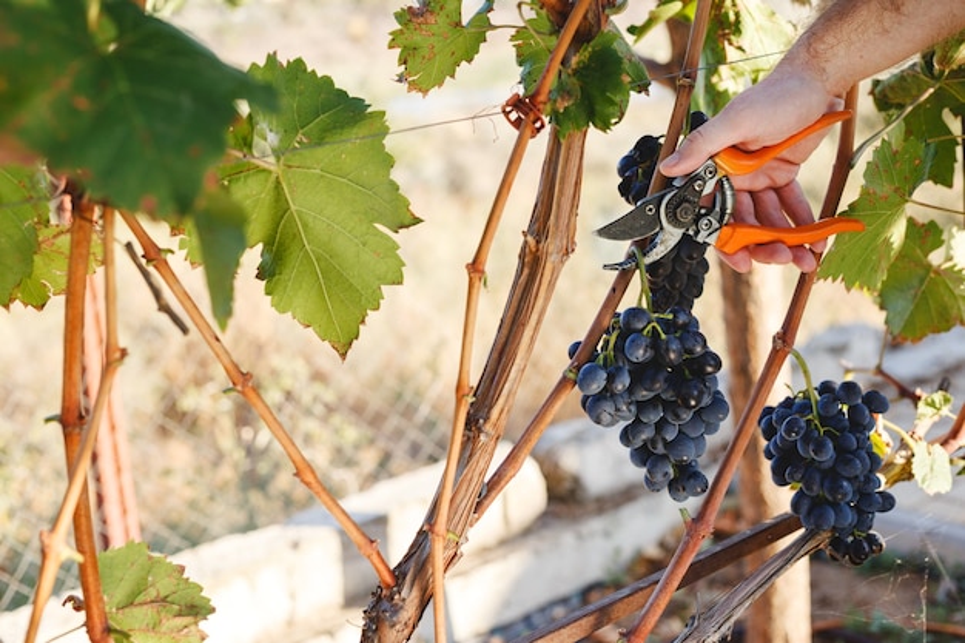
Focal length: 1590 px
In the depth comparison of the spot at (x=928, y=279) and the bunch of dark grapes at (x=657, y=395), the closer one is the bunch of dark grapes at (x=657, y=395).
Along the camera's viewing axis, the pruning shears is 123cm out.
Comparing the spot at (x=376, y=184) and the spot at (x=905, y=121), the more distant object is the spot at (x=905, y=121).
